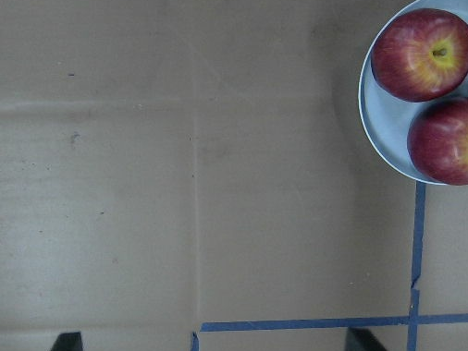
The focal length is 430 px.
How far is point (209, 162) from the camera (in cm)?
43.2
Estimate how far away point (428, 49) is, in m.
0.349
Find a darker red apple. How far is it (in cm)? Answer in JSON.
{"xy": [423, 52], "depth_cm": 34.9}
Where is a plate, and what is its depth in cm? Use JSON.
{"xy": [387, 115], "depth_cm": 41.9}
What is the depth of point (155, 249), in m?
0.444
